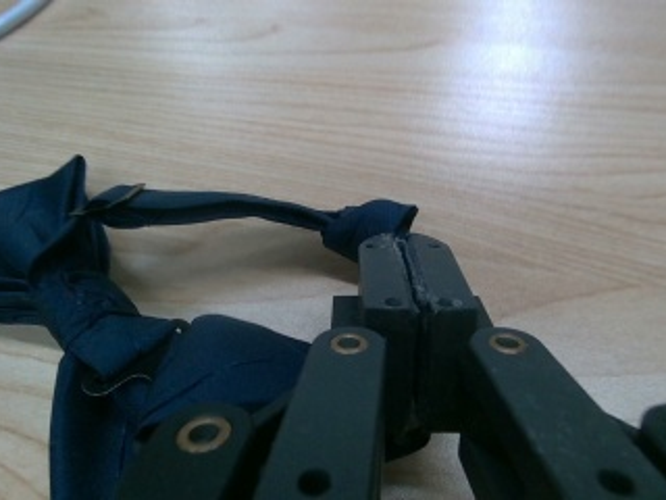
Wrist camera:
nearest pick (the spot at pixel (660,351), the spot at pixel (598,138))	the spot at pixel (660,351)
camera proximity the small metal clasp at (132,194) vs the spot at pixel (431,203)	the small metal clasp at (132,194)
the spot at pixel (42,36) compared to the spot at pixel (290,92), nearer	the spot at pixel (290,92)
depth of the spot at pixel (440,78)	15.8 cm
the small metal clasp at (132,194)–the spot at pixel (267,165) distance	5.0 cm
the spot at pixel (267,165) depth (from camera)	14.3 cm
